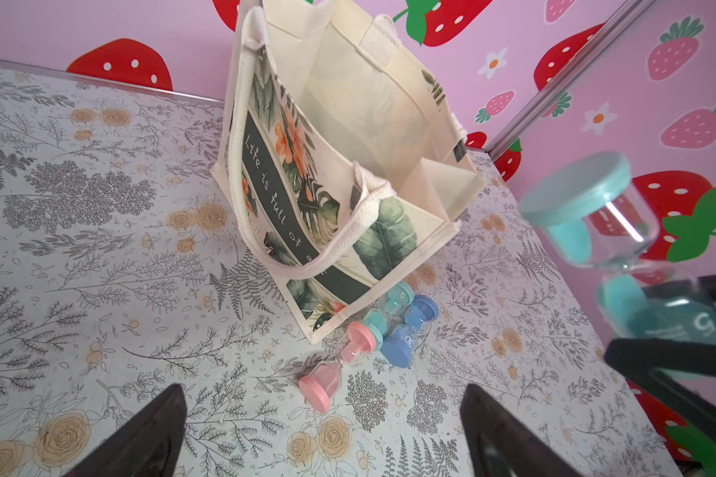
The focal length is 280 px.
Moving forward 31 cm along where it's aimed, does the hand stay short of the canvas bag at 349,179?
no
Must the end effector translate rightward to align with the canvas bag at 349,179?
yes
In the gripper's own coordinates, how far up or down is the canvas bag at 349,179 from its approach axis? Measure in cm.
3.0 cm up in the tool frame.
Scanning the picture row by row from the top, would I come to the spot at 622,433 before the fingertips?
No.
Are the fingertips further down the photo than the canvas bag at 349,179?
Yes.
